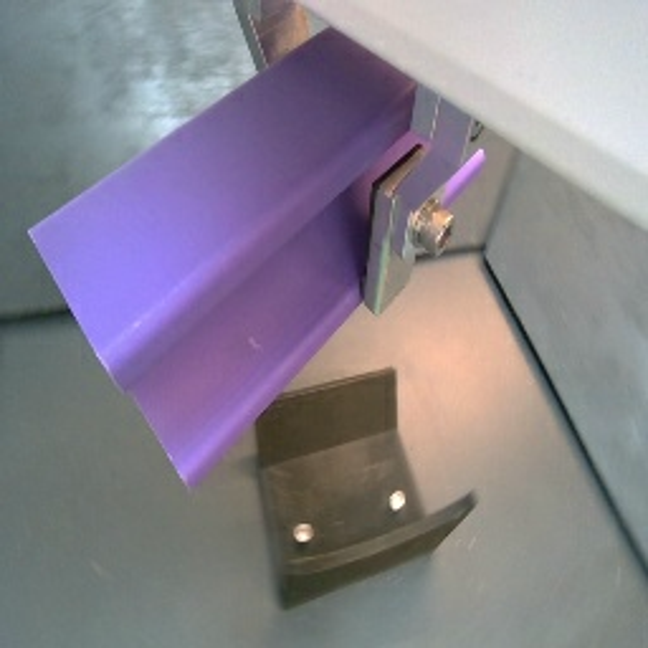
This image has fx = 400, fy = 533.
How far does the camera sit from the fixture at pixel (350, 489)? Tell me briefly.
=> 12.1 in or so.
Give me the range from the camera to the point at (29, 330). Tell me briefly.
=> Depth: 13.5 in.
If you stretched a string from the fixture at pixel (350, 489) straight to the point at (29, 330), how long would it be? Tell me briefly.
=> I get 11.6 in.
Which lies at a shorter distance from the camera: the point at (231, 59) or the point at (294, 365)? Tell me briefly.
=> Going with the point at (294, 365).
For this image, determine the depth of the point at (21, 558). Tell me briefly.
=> Roughly 10.3 in from the viewpoint.
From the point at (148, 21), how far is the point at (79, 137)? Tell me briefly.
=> It's about 3.9 in.
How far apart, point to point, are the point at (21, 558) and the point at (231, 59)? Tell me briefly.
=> Roughly 13.6 in in a straight line.
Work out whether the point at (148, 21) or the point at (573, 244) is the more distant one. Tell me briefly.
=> That's the point at (573, 244).
